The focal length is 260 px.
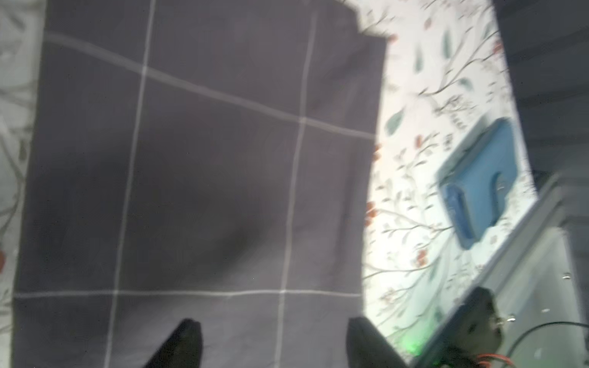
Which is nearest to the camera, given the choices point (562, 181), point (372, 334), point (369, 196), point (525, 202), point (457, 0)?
point (372, 334)

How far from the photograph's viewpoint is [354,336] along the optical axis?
0.091 m

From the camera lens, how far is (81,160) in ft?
0.365

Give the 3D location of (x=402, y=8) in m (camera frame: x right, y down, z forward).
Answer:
(0.087, -0.136, 0.222)

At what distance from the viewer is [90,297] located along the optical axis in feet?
0.373

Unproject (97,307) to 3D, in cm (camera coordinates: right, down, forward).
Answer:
(-9.6, 5.6, 11.5)

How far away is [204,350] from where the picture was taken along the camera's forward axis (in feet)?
0.465

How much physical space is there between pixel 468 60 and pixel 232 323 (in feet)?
1.013

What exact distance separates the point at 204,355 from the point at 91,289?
70 millimetres

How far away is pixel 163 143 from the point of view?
5.08 inches

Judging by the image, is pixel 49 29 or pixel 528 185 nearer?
pixel 49 29

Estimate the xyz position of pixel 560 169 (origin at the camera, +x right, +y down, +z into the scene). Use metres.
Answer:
(0.352, -0.018, 0.378)

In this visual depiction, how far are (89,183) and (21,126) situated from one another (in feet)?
0.111

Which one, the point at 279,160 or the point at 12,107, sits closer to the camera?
the point at 12,107

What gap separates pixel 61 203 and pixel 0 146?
0.102ft

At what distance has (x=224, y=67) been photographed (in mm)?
143

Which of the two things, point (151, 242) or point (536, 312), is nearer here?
point (151, 242)

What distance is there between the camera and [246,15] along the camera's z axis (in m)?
0.150

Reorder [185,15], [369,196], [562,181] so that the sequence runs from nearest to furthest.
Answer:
1. [185,15]
2. [369,196]
3. [562,181]

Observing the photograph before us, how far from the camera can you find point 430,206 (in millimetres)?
245

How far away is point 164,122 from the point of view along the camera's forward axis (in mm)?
129

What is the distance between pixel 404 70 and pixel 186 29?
176 millimetres
